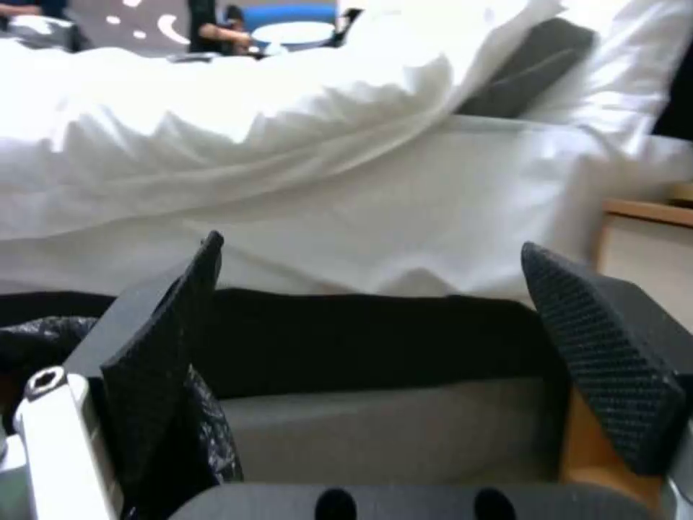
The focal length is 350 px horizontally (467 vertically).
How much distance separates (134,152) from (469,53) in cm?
49.5

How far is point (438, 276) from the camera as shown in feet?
1.789

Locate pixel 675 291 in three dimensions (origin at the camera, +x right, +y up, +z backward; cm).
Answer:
(40.4, -2.3, -42.6)

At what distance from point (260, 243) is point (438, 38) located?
361 millimetres

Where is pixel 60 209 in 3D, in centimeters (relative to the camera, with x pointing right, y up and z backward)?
(-32.1, 4.8, -38.6)

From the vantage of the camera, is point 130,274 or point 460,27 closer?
point 130,274

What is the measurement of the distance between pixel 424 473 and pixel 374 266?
377mm

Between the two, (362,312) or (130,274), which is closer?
(130,274)

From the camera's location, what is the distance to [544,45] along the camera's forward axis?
616 mm

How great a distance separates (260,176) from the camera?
44.2cm

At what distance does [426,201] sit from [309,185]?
185 mm

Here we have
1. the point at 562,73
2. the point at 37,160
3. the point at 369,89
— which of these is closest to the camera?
the point at 37,160

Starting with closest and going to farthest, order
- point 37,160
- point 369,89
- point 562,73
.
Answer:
point 37,160
point 369,89
point 562,73

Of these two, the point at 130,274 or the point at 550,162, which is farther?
the point at 550,162

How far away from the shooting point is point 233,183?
43.4 cm

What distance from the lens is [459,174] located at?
1.800 ft

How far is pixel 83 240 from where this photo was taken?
411 mm

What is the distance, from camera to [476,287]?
56.9 cm

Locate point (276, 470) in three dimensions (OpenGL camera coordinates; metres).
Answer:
(-0.113, -0.247, -0.560)

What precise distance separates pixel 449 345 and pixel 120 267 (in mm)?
519

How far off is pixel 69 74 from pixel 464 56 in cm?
53.1

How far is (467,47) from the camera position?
555 millimetres

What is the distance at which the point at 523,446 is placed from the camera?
779 millimetres
